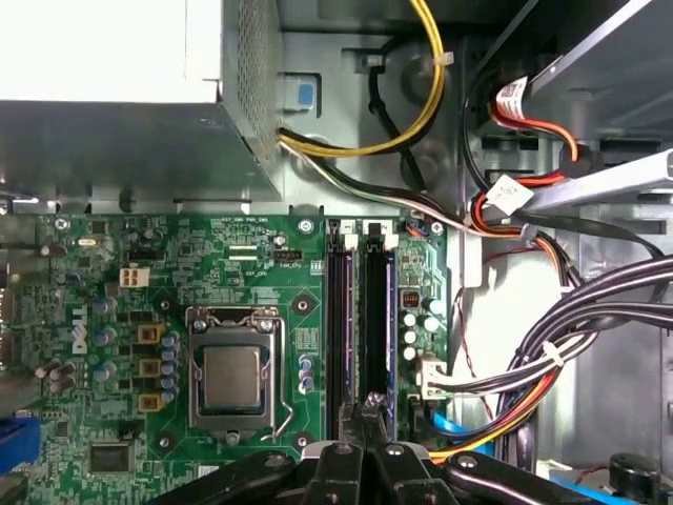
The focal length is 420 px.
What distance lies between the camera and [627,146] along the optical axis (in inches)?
9.50

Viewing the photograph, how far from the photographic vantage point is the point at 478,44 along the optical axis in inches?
9.34

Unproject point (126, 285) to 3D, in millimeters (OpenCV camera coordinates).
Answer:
(-108, 14, 215)

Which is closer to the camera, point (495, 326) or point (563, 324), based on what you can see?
point (563, 324)

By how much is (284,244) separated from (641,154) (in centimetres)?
21.5

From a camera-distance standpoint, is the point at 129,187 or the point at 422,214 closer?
the point at 129,187

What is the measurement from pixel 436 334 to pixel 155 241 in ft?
0.533

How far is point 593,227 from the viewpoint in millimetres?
169

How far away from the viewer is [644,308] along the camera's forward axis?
0.159 metres

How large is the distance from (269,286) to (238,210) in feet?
0.151

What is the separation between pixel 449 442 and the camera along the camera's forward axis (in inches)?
7.68

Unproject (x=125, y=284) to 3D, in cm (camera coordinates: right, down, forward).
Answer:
(-10.9, 1.4, 21.7)

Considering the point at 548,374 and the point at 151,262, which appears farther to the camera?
the point at 151,262

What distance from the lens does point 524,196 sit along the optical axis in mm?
155

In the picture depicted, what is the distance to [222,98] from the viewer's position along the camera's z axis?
0.090 m

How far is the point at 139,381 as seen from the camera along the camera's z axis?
22.5 centimetres

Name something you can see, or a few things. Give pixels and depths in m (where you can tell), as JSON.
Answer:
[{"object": "yellow cable", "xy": [439, 82]}, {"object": "CPU socket", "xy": [232, 376], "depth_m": 0.222}, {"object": "power-supply box", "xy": [116, 94], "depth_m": 0.087}]

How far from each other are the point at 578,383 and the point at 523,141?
15.1 centimetres
